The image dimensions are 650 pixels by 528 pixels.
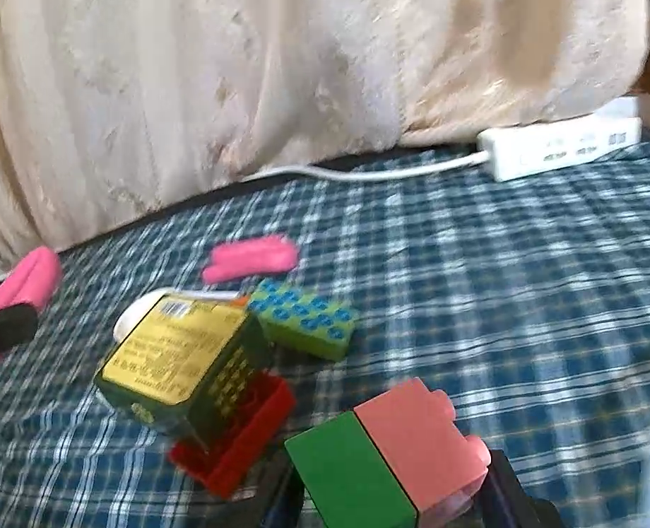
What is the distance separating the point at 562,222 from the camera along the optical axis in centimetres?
29.6

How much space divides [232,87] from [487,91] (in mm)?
274

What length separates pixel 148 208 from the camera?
1.891 feet

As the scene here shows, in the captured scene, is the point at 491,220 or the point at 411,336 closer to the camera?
the point at 411,336

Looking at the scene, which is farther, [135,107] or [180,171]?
[180,171]

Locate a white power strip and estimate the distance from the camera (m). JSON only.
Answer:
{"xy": [561, 145], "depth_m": 0.364}

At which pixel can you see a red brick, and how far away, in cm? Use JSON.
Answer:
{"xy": [243, 438], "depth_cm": 18.5}

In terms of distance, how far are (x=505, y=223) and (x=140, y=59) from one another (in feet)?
1.444

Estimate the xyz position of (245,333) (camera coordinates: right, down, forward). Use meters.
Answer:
(-0.037, 0.031, 0.198)

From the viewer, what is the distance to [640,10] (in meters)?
0.278

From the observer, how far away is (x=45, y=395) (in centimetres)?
30.1

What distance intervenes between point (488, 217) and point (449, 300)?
0.351 feet

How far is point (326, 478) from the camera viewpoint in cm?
9.0

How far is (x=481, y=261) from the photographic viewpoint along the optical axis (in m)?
0.280

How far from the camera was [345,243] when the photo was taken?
346mm

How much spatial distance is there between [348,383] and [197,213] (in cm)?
35.6

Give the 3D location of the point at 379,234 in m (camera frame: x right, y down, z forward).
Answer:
(0.043, -0.024, 0.344)

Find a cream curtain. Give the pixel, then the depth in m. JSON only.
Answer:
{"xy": [285, 28], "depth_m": 0.374}

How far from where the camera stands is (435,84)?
432mm

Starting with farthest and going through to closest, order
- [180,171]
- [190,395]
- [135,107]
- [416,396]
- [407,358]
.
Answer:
[180,171]
[135,107]
[407,358]
[190,395]
[416,396]
